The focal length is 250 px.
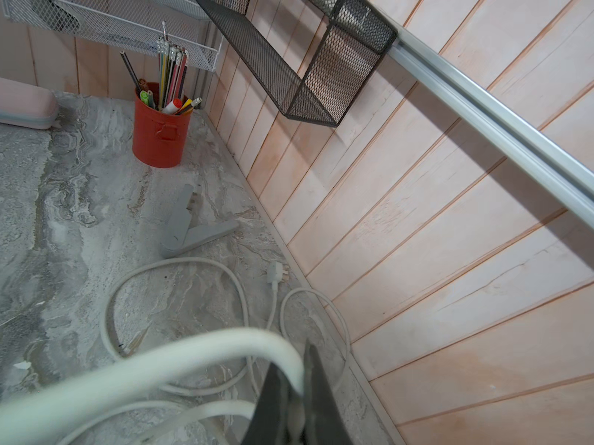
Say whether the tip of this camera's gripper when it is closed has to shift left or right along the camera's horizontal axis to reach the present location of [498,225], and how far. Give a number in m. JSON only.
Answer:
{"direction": "right", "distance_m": 0.245}

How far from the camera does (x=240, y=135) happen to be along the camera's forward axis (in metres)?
0.627

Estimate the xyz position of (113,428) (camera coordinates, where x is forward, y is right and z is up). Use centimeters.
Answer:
(25.9, -19.0, -20.0)

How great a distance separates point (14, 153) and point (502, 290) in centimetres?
71.6

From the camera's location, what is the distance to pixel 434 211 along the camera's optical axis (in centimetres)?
34.9

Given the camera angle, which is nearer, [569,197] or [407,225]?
[569,197]

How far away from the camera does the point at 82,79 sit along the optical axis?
54.6 cm

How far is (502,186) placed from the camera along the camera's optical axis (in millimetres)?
295

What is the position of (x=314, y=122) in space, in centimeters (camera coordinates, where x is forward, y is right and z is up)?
(33.8, 2.3, 12.7)

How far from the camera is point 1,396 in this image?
0.238 meters

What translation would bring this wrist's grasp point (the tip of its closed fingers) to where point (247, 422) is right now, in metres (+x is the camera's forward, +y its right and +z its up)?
(0.221, -0.063, -0.186)

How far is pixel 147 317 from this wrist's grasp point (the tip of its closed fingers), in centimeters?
31.9

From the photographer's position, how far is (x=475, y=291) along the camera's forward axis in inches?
12.94

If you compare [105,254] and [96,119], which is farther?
[96,119]

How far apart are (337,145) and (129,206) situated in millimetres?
368

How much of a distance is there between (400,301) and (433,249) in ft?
0.320

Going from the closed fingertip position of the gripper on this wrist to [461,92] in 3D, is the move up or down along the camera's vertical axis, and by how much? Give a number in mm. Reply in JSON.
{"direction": "up", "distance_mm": 186}

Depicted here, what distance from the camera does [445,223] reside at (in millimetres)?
342

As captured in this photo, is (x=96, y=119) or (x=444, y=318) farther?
(x=96, y=119)

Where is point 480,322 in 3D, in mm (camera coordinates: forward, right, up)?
(328, 242, -122)

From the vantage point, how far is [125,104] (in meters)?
0.560

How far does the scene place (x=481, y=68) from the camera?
29.3cm

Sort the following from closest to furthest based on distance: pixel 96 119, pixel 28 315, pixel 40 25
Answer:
pixel 28 315 < pixel 40 25 < pixel 96 119

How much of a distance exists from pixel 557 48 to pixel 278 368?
0.386 meters

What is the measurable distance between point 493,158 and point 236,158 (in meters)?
0.539

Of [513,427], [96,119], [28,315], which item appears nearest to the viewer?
[28,315]

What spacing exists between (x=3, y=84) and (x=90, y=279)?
0.350 meters
